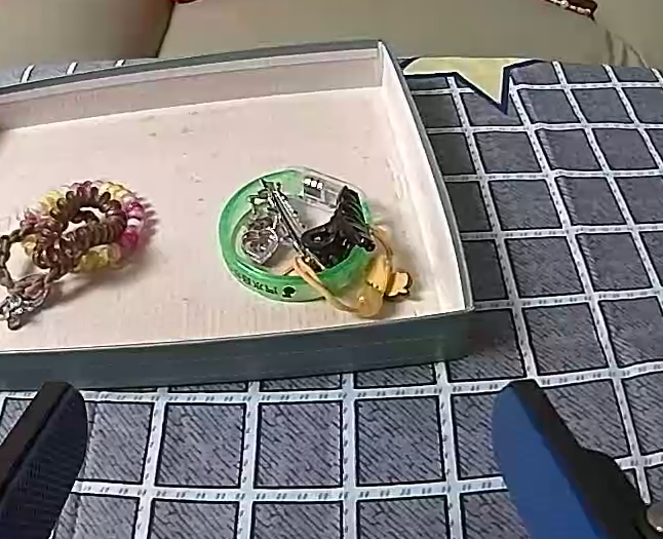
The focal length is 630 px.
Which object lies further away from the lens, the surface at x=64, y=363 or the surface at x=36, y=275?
surface at x=36, y=275
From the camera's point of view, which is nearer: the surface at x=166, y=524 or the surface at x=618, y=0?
surface at x=166, y=524
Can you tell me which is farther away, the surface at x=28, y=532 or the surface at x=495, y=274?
surface at x=495, y=274
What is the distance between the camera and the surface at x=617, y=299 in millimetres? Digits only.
284
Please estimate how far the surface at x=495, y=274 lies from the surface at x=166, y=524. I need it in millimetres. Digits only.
186
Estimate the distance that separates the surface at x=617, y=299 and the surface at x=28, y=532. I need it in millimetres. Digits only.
275
